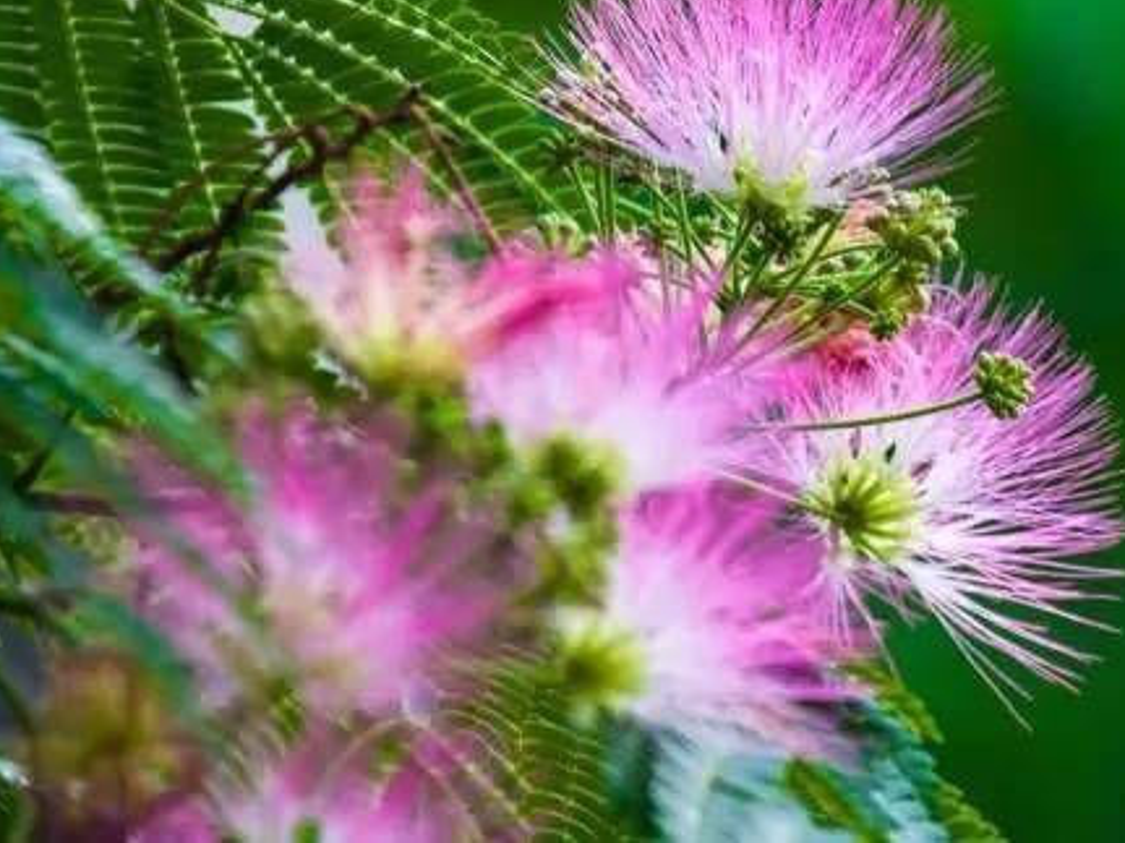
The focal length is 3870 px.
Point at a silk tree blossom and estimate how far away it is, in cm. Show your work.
Position in the image: (771, 79)
Edges: (557, 69), (980, 100)
Apparent size = √((980 − 557)² + (100 − 69)²) = 424 px
Physical size ≈ 5.0 cm
Depth = focal length × physical size ÷ apparent size = 3870 × 5.0 ÷ 424 = 45.6 cm
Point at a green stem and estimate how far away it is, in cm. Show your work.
Position in the image: (794, 277)
Edges: (745, 343), (844, 215)
Apparent size = √((844 − 745)² + (343 − 215)²) = 162 px
Physical size ≈ 1.8 cm
Depth = focal length × physical size ÷ apparent size = 3870 × 1.8 ÷ 162 = 43.0 cm
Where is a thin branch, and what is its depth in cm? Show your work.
Position in the image: (288, 181)
Edges: (160, 270), (418, 87)
Apparent size = √((418 − 160)² + (270 − 87)²) = 316 px
Physical size ≈ 3.2 cm
Depth = focal length × physical size ÷ apparent size = 3870 × 3.2 ÷ 316 = 39.2 cm
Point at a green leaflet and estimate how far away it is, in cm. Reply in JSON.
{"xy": [92, 82], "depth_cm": 47.3}
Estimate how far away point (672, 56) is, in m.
0.454
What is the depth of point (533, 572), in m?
0.351
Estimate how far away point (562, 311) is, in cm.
36.2
